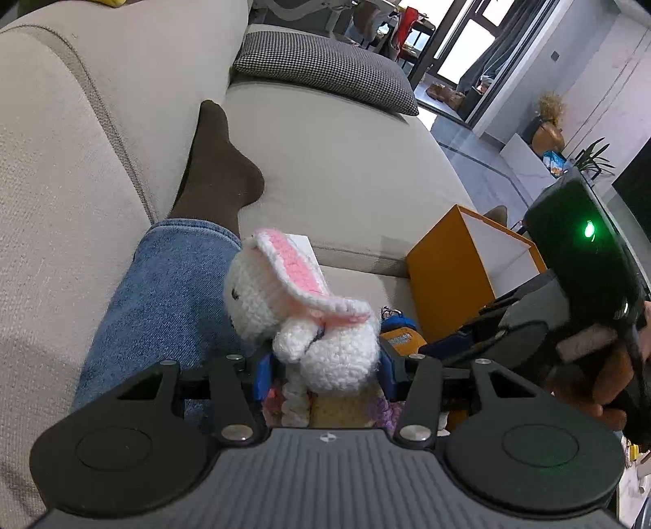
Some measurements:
Q1. which one closer to camera, the dark brown sock at pixel x=216, y=171 or the white crocheted bunny at pixel x=322, y=326?
A1. The white crocheted bunny is nearer.

Q2. 0.3m — is the checked cushion at pixel x=326, y=69 closer than that to the camera?
A2. no

Q3. is the orange box at pixel x=452, y=277 closer than 0.2m to the camera
A3. no

Q4. I want to know how far the couch at pixel x=346, y=163 is from the camera.
A4. 0.548m from the camera.

Q5. Work out how far the point at x=128, y=240 is from the camera's viewpoint.
A5. Approximately 0.215m.

